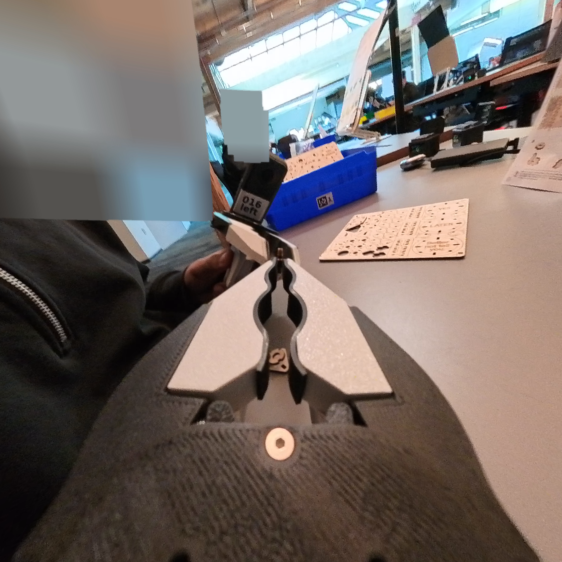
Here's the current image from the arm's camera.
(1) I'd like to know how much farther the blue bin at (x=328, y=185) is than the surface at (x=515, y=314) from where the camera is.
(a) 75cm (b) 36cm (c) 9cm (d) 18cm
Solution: (b) 36cm
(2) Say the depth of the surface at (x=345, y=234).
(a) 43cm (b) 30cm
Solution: (a) 43cm
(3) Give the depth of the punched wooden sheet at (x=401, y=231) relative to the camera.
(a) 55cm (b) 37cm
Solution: (b) 37cm
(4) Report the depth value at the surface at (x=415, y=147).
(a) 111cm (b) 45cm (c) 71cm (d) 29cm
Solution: (c) 71cm
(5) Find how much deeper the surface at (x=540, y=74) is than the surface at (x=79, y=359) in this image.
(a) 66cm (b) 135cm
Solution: (b) 135cm
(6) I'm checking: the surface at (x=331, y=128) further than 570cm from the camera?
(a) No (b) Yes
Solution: (a) No
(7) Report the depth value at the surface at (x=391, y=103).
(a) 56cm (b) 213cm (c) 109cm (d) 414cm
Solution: (d) 414cm
